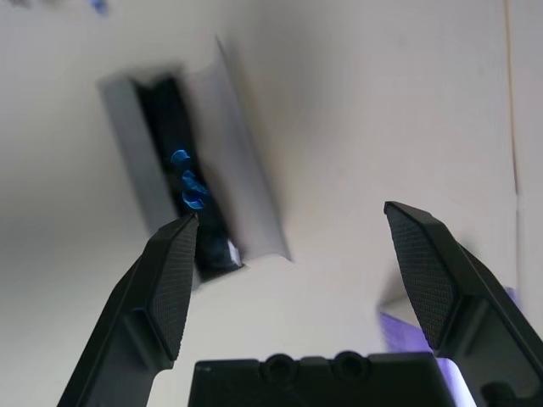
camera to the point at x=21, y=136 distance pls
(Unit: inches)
approximately 9 inches
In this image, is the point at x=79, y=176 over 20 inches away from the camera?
no
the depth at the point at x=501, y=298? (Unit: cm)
approximately 8 centimeters
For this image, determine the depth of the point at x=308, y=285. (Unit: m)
approximately 0.29 meters
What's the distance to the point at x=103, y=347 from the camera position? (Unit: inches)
approximately 3 inches
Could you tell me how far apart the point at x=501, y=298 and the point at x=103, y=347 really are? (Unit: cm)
approximately 9 centimeters
